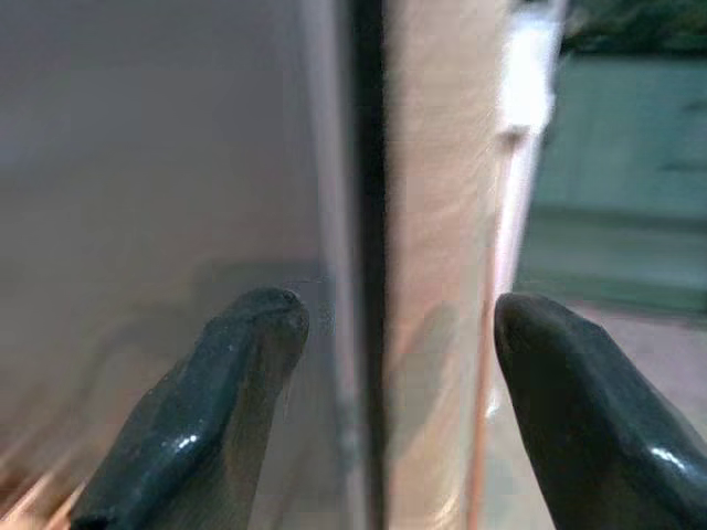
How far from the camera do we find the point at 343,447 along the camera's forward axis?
0.544ft

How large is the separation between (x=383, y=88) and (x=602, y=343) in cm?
7.0

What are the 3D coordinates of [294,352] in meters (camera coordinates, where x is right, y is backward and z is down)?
(-0.015, -0.105, 0.020)

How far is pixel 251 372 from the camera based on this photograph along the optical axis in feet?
0.227

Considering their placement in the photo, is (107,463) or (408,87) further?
(408,87)

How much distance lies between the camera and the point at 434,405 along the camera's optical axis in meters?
0.147

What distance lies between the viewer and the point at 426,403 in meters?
0.146

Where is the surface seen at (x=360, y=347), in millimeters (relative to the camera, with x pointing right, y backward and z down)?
(1, -140, 26)

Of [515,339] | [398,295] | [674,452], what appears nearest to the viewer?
[674,452]

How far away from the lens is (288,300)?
0.316 feet

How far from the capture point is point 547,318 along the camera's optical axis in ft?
0.266

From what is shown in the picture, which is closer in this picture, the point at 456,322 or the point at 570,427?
the point at 570,427

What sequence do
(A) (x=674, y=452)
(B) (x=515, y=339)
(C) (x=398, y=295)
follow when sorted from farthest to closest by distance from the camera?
1. (C) (x=398, y=295)
2. (B) (x=515, y=339)
3. (A) (x=674, y=452)

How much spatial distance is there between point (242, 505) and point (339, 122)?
0.082m

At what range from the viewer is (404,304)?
0.127 meters

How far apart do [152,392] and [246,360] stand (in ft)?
0.045

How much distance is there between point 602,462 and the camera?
0.062 metres

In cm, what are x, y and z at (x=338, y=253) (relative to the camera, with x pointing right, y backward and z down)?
(-0.5, -12.5, -0.3)

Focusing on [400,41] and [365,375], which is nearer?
[400,41]

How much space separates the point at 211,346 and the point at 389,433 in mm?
101

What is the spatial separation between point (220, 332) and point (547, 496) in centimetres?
6.3

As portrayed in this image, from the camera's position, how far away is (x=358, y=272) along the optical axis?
0.417ft
